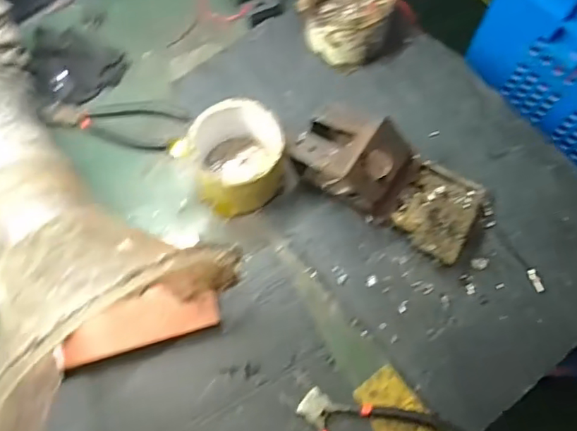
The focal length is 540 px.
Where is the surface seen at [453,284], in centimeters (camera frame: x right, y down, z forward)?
(15.1, 6.3, 50.4)

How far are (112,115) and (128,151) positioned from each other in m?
0.042

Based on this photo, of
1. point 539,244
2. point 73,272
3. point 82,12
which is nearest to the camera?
point 73,272

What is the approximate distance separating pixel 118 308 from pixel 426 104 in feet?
1.175

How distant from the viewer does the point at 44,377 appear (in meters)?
0.414

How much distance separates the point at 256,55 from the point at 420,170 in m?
0.208

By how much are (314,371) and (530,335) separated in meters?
0.196

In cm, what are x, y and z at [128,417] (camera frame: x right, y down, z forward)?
(-13.6, 17.2, 44.9)

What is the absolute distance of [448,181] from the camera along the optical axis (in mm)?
523

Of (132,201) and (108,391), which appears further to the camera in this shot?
(132,201)

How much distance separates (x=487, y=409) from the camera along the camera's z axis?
1.522 ft

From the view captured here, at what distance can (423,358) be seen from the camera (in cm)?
47.4

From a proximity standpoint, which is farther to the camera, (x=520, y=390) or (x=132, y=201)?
(x=132, y=201)

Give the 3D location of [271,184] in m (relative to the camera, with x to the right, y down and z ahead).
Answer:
(-0.016, -0.029, 0.510)

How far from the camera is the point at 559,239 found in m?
0.505

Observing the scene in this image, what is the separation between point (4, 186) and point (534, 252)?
453 mm

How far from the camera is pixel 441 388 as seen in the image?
46.5 cm

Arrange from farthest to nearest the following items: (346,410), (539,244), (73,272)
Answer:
1. (539,244)
2. (346,410)
3. (73,272)

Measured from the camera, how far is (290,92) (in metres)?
0.561

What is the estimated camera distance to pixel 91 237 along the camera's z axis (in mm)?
360

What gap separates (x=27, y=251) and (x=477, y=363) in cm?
37.7

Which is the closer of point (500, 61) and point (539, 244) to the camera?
point (539, 244)

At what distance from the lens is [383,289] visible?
19.60 inches
